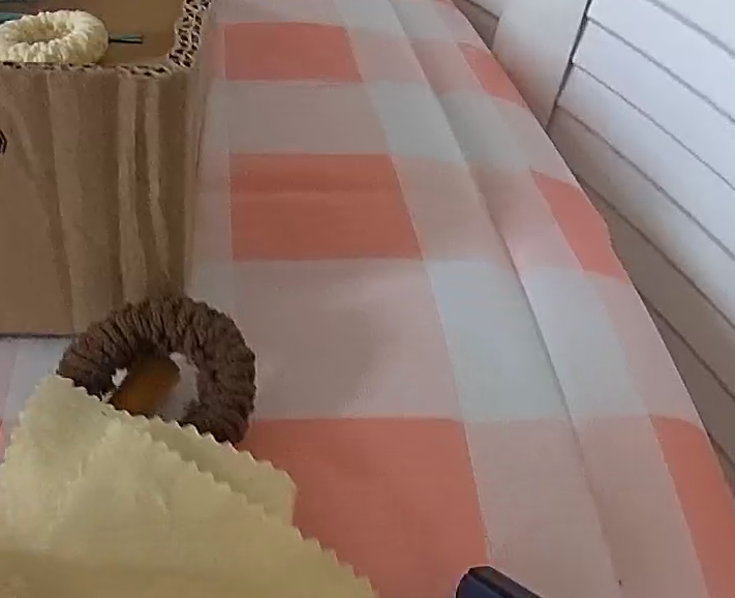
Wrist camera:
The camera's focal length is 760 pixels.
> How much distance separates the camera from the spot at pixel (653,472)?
~0.189 metres
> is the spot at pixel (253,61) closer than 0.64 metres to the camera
yes
